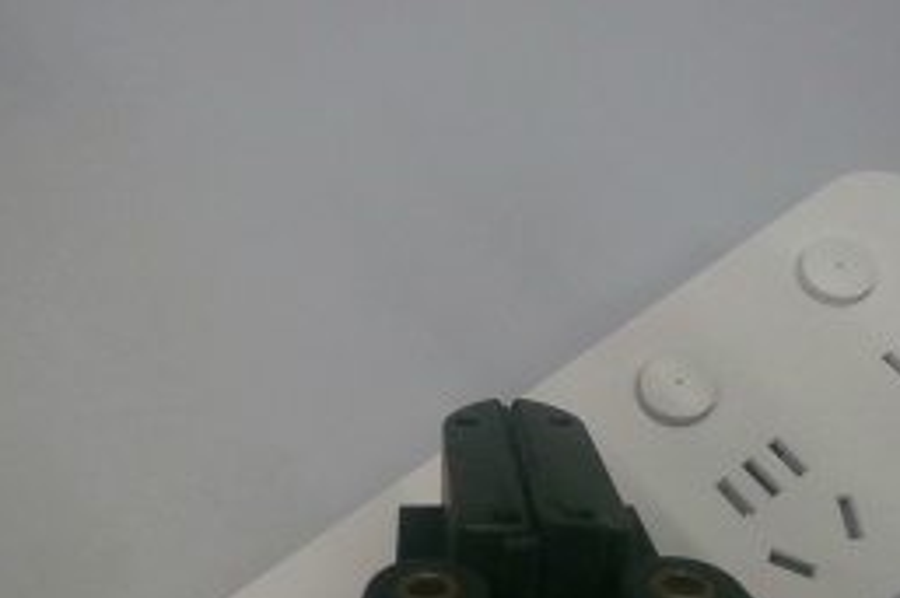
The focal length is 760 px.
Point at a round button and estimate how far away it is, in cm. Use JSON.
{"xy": [838, 267], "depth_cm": 15.0}
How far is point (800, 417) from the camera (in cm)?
14.0
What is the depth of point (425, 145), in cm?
21.4
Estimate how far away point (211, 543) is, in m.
0.17
